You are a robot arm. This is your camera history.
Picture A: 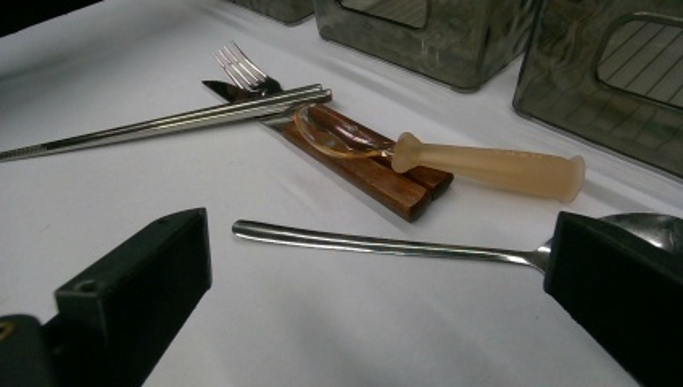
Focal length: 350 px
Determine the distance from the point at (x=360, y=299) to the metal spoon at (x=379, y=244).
About 2.6 centimetres, straight-line.
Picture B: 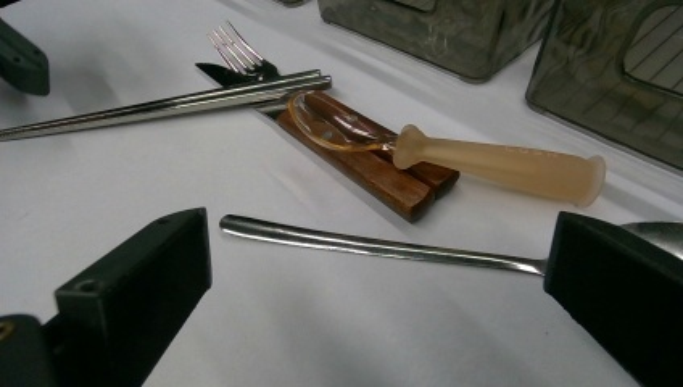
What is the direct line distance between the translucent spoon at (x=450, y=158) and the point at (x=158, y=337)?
Looks like 11.8 centimetres.
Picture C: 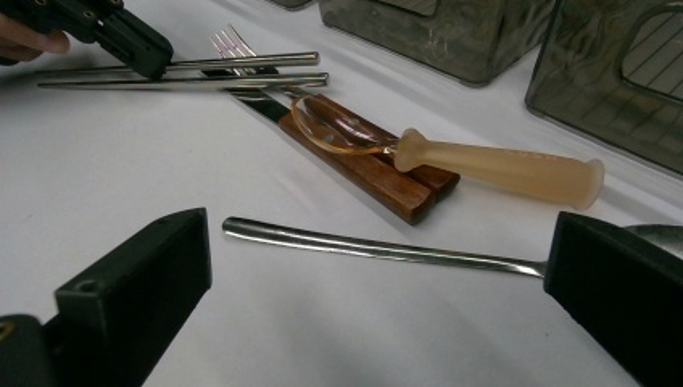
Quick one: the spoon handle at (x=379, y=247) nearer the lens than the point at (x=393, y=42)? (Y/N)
Y
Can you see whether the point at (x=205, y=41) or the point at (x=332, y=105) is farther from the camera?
The farther one is the point at (x=205, y=41).
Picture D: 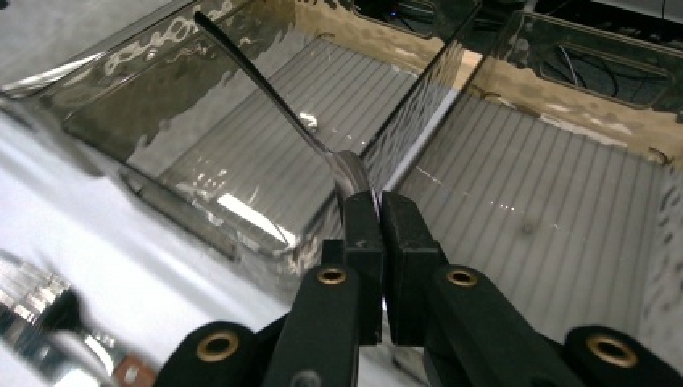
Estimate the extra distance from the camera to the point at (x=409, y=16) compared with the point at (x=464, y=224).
Estimated 7.3 centimetres.
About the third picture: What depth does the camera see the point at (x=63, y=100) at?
It's 25.6 centimetres away.
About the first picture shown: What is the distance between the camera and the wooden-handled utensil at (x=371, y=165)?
Roughly 17.2 centimetres from the viewpoint.
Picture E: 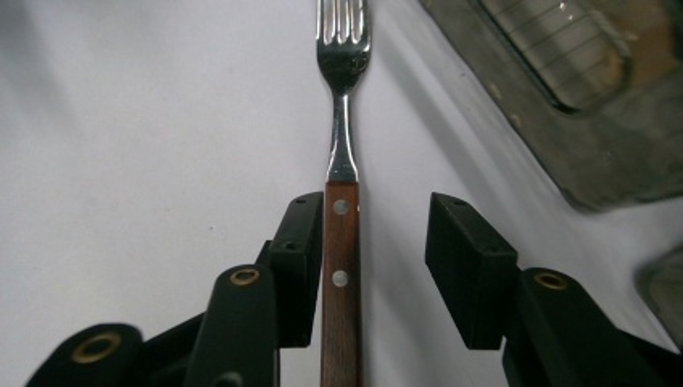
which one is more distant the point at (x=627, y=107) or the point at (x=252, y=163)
My answer is the point at (x=252, y=163).
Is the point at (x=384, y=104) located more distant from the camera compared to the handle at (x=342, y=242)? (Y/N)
Y
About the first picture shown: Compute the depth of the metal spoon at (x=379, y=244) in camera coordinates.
The camera is 15.3 centimetres from the metal spoon at (x=379, y=244).
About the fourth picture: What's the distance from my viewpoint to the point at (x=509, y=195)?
25.2 centimetres, roughly.
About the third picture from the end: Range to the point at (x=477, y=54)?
I'd say 18.8 centimetres.
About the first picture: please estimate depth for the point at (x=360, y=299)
About 13.9 centimetres from the camera.
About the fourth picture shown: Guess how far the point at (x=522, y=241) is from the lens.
The camera is 23.2 centimetres from the point at (x=522, y=241).
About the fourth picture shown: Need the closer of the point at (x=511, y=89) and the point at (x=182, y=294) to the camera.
The point at (x=182, y=294) is closer.
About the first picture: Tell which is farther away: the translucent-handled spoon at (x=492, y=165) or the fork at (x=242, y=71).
My answer is the fork.
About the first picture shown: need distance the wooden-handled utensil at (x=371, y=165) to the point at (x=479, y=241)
About 6.0 centimetres apart.
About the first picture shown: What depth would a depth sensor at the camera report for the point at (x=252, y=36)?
Close to 31.3 centimetres.
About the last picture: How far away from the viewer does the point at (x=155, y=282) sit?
Maybe 14.4 centimetres.
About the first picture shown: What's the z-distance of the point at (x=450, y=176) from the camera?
Maybe 16.4 centimetres.
